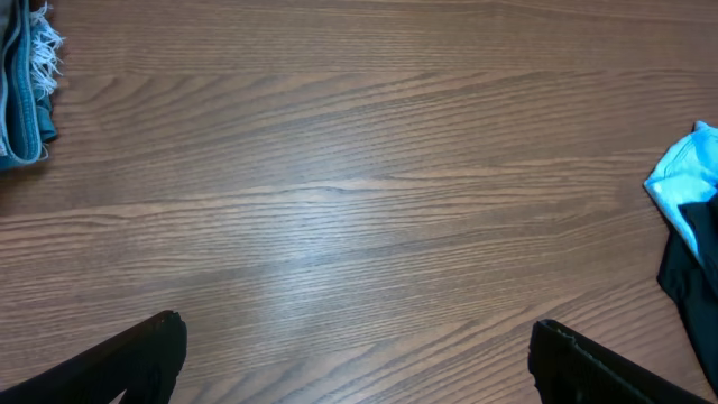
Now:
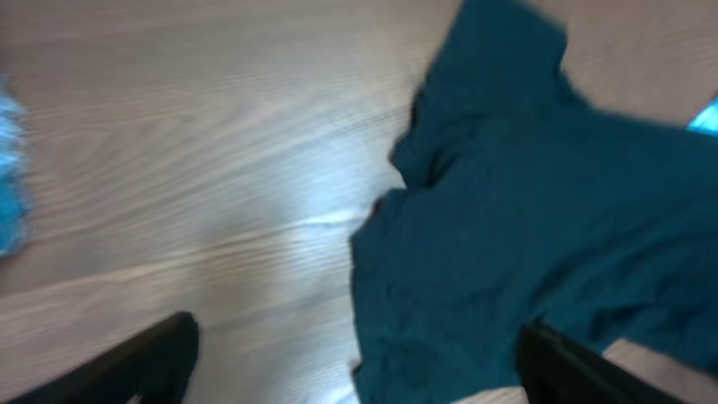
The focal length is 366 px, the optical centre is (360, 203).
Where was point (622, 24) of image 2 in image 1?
[614, 58]
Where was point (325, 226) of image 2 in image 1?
[339, 191]
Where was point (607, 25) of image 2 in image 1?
[602, 57]
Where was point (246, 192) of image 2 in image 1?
[267, 149]
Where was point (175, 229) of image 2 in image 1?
[195, 173]
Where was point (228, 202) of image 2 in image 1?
[249, 156]
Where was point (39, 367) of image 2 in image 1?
[35, 289]
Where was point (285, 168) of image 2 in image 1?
[307, 134]
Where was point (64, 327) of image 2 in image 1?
[68, 252]
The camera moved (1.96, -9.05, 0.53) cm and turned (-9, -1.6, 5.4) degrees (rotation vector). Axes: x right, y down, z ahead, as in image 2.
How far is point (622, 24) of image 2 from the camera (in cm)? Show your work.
Match in image 1: (614, 58)
Lens distortion: small
With the camera's turn undone = (614, 58) rotated by (9, 1.6, -5.4) degrees = (633, -45)
Parallax in y = -45 - 24 = -69 px
Pixels from centre = -45 - 203 = -248 px
Depth = (focal length · move down - pixels from centre · move ahead) / parallax = (366 · (-9.05) - (-248) · 0.53) / (-69) = (-3312.3 - (-131.44)) / (-69) = -3180.86 / (-69) = 46.1 cm
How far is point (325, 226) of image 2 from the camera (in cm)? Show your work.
Match in image 1: (339, 191)
Lens distortion: small
With the camera's turn undone = (339, 191) rotated by (9, 1.6, -5.4) degrees = (345, 134)
Parallax in y = 134 - 226 = -92 px
Pixels from centre = 134 - 203 = -69 px
Depth = (focal length · move down - pixels from centre · move ahead) / parallax = (366 · (-9.05) - (-69) · 0.53) / (-92) = (-3312.3 - (-36.57)) / (-92) = -3275.73 / (-92) = 35.6 cm
